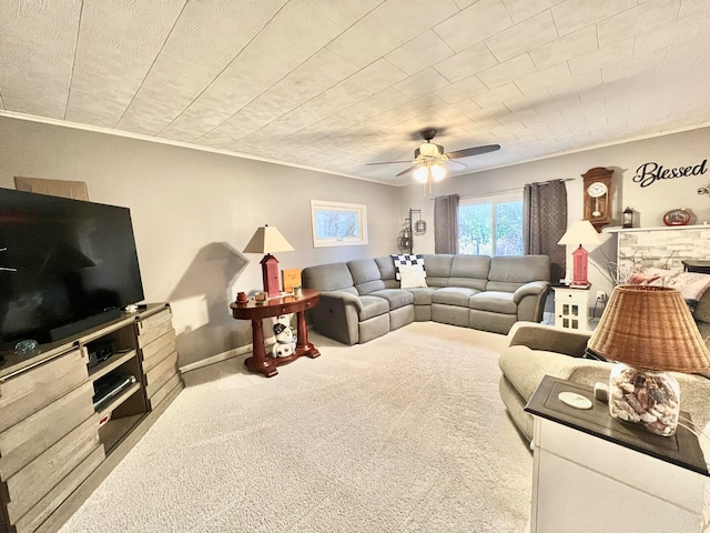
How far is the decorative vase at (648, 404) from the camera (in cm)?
89.6
